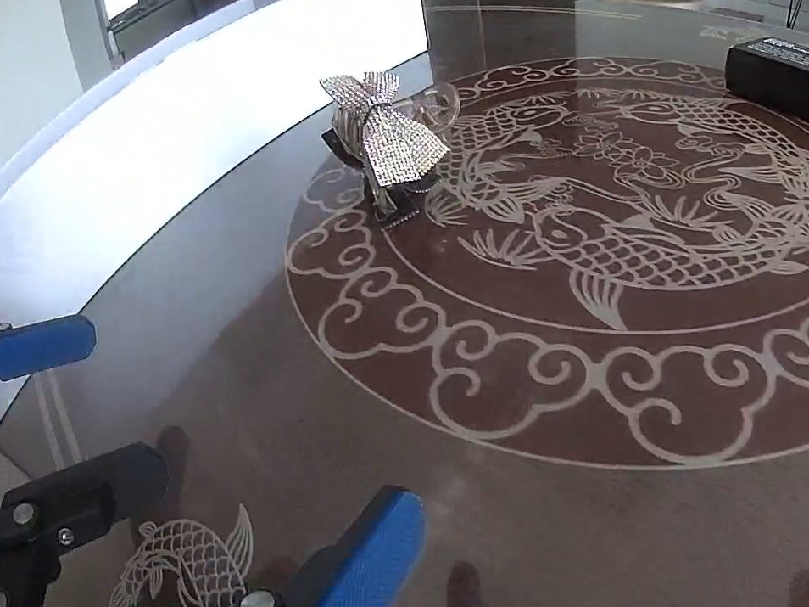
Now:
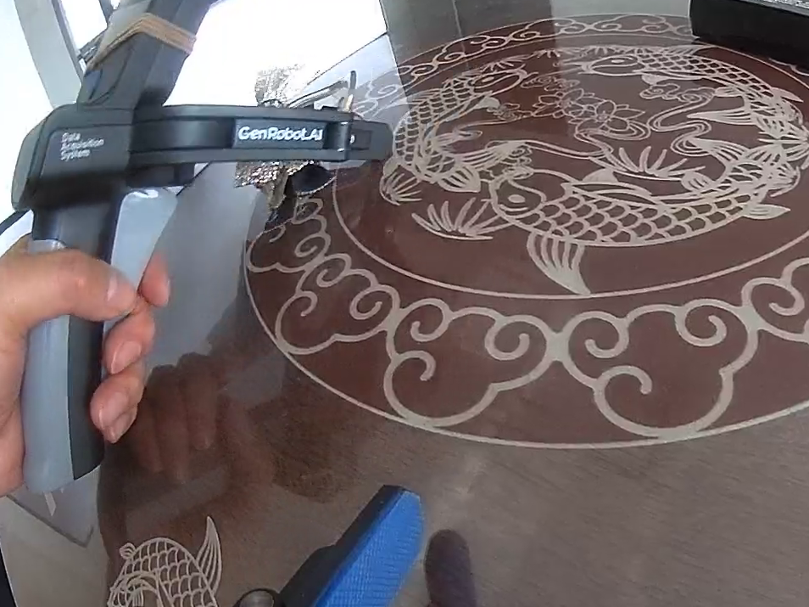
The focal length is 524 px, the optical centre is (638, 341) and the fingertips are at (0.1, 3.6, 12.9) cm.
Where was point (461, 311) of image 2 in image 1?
[506, 335]
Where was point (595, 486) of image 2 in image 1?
[627, 504]
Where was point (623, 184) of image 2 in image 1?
[659, 231]
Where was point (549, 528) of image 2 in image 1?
[581, 540]
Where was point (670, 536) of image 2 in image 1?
[690, 552]
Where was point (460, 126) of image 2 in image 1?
[504, 157]
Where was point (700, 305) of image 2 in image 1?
[726, 349]
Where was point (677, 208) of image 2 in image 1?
[708, 258]
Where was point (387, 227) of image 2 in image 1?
[432, 246]
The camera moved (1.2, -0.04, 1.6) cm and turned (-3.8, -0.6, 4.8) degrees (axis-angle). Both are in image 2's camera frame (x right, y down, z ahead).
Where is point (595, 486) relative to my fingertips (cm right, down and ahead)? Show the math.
Match in image 1: (627, 504)
Lens distortion: small
With the camera's turn undone = (627, 504) rotated by (3.8, 0.6, -4.8) degrees = (645, 467)
Parallax in x = 645 - 595 = 50 px
Pixels from centre = 645 - 638 = 7 px
Depth = (focal length · move right - pixels from centre · move ahead) / parallax = (524 · 1.2 - 7 · 1.6) / 50 = (628.8 - 11.2) / 50 = 617.6 / 50 = 12.4 cm
Right of the camera = (x - centre x) · depth / focal length = (595 - 638) · 12.4 / 524 = -1.0 cm
Down from the camera = (y - centre y) · depth / focal length = (486 - 341) · 12.4 / 524 = 3.4 cm
From the fingertips = (right, down, depth) - fingertips = (-1.0, 3.4, 12.4) - (0.1, 3.6, 12.9) = (-1.1, -0.2, -0.5) cm
Is that point where the fingertips would close? yes
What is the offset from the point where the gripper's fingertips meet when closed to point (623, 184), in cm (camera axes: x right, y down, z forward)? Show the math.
Match in image 1: (659, 231)
Lens distortion: small
With the camera's turn undone = (659, 231) rotated by (3.8, 0.6, -4.8) degrees = (654, 192)
Parallax in x = 654 - 623 = 31 px
Pixels from centre = 654 - 638 = 16 px
Depth = (focal length · move right - pixels from centre · move ahead) / parallax = (524 · 1.2 - 16 · 1.6) / 31 = (628.8 - 25.6) / 31 = 603.2 / 31 = 19.5 cm
Right of the camera ≈ -0.6 cm
Down from the camera ≈ -6.0 cm
From the fingertips = (right, down, depth) - fingertips = (-0.6, -6.0, 19.5) - (0.1, 3.6, 12.9) = (-0.7, -9.6, 6.6) cm
Is that point where the fingertips would close? no
